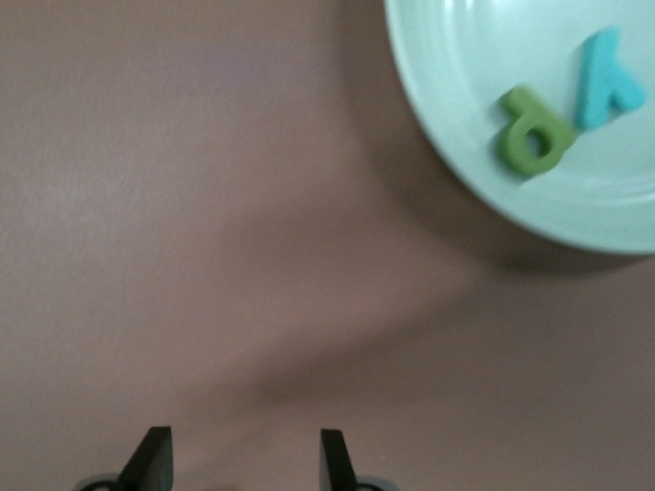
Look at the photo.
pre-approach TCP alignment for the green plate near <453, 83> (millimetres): right 77, up 134
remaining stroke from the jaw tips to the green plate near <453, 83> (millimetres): 23
